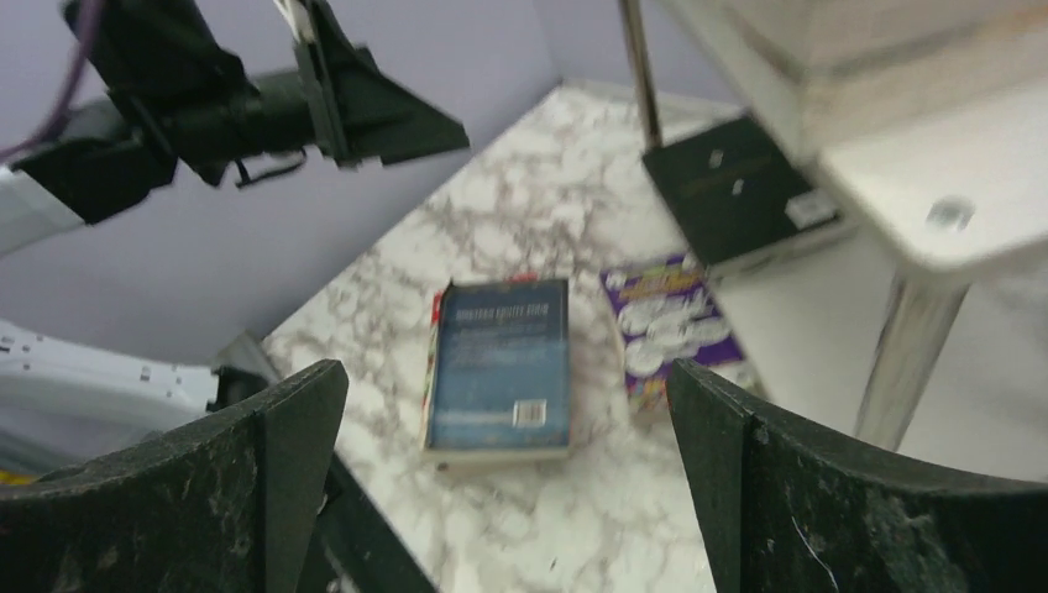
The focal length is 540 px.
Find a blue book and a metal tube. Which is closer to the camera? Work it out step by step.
Blue book: at (496, 408), depth: about 51.4 cm
Metal tube: at (926, 305), depth: about 20.2 cm
Compare the depths: 20.2 < 51.4
Closer: metal tube
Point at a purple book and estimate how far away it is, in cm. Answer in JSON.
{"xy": [671, 324], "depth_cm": 57.7}
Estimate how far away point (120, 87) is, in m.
0.338
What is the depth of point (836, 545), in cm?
6.9
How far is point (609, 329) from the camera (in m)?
0.629
